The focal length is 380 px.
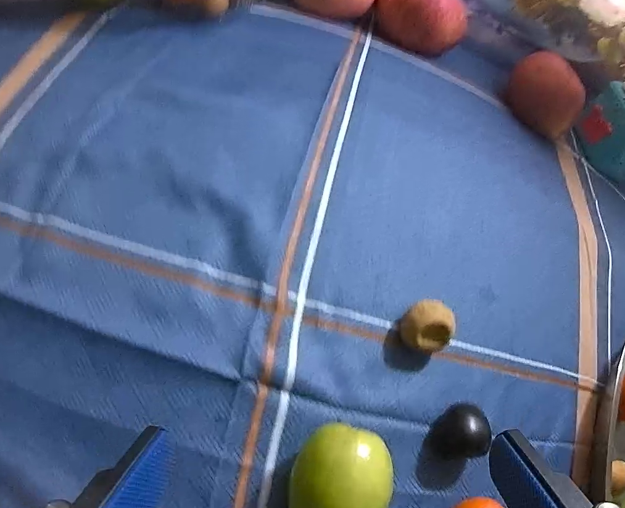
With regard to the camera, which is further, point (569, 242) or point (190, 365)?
point (569, 242)

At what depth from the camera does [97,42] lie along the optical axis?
0.679 feet

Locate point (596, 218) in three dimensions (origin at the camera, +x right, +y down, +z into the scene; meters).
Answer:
(0.244, -0.042, 0.261)

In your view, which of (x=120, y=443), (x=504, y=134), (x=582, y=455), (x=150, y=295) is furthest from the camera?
(x=504, y=134)

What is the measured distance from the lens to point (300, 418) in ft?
0.477

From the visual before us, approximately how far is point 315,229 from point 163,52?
0.533 ft

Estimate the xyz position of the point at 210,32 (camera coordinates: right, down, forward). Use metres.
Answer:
(-0.072, -0.160, 0.230)

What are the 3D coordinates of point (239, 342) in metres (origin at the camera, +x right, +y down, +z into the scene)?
(-0.031, 0.036, 0.152)

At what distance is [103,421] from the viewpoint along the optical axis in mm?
124

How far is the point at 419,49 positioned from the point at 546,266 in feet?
0.650

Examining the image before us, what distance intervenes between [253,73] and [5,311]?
19.2 centimetres

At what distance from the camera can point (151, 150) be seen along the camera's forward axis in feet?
0.590

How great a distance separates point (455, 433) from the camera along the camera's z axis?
14.4cm

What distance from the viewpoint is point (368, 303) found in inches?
6.89

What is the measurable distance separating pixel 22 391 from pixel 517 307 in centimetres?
25.9

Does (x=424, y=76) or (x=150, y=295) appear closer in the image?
(x=150, y=295)

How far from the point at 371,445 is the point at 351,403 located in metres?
0.034

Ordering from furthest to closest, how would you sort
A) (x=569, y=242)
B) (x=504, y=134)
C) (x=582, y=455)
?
1. (x=504, y=134)
2. (x=569, y=242)
3. (x=582, y=455)

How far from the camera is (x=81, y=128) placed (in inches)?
6.91

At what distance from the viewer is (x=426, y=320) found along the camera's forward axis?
0.526ft

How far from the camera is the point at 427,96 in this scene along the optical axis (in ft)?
0.833

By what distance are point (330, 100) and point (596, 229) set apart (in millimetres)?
236

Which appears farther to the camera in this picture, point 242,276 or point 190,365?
point 242,276
